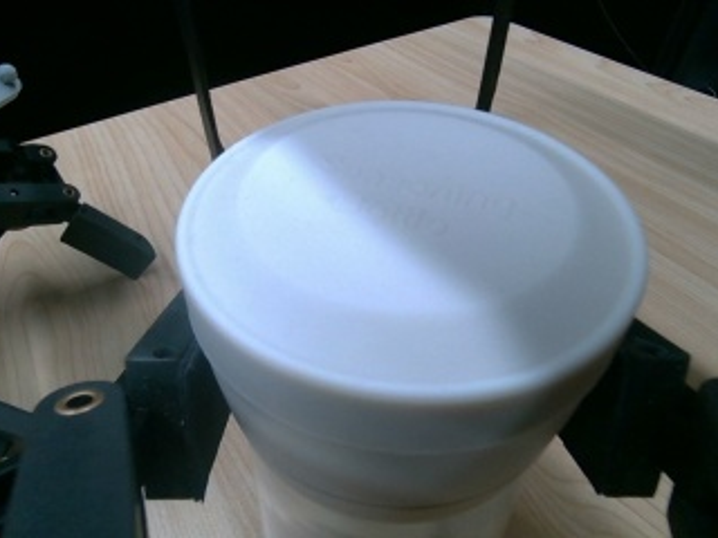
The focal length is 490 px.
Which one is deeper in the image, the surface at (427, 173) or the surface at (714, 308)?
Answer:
the surface at (714, 308)
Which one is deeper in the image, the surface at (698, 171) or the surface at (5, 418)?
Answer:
the surface at (698, 171)
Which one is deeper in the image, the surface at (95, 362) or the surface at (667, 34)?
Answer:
the surface at (667, 34)
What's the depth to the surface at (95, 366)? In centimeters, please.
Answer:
Maybe 24.7 centimetres.
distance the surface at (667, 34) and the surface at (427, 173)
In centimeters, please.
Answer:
That's roughly 136.6 centimetres.
